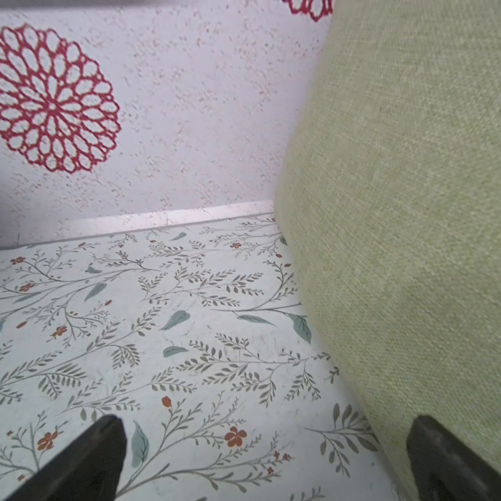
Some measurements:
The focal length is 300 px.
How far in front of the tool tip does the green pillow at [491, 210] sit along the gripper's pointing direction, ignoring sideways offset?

5.7 cm

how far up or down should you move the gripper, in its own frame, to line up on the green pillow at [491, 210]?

5.1 cm up

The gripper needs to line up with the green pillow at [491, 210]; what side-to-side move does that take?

9.1 cm to the right

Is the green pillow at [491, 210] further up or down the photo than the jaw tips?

up

